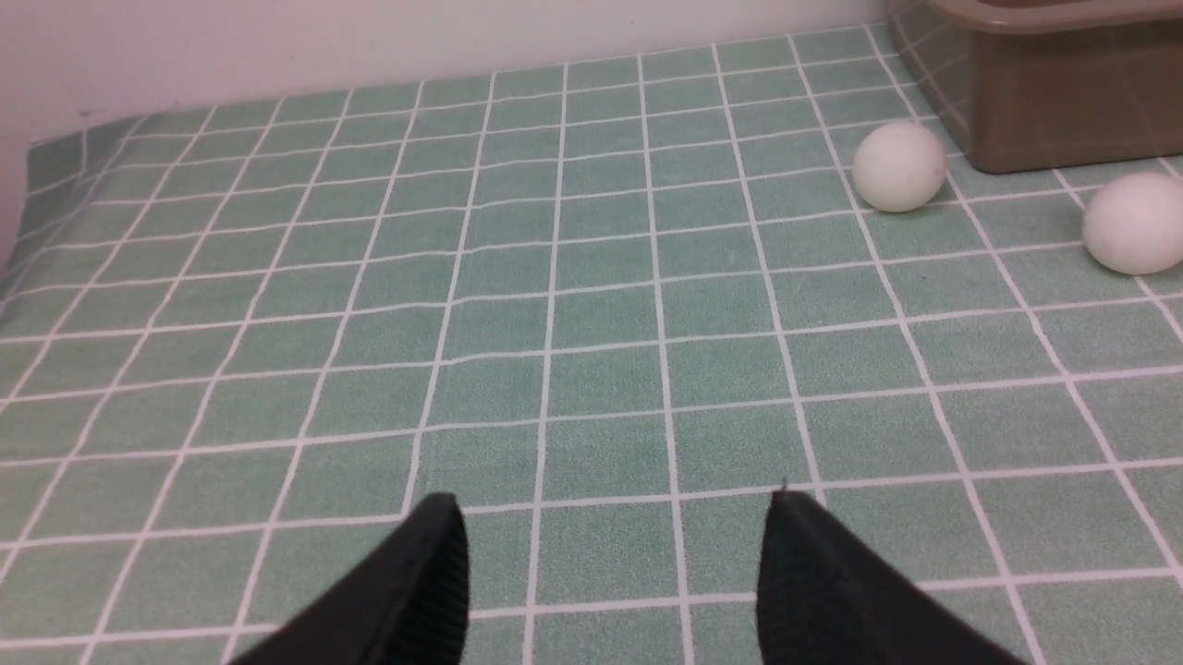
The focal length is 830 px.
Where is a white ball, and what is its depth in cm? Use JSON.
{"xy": [901, 163], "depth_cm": 36.7}
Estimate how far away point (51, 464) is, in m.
0.327
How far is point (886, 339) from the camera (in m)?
0.329
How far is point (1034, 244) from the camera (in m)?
0.362
